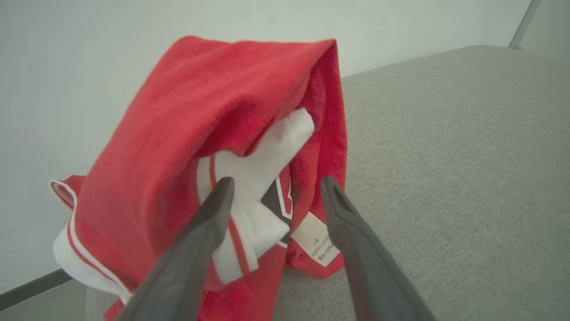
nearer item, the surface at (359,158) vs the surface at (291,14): surface at (359,158)
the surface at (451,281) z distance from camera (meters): 0.159
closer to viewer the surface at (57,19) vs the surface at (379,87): surface at (57,19)
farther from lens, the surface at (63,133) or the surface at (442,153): surface at (63,133)
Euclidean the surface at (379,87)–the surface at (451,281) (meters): 0.341
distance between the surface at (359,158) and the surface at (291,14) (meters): 0.294
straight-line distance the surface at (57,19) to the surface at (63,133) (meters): 0.174
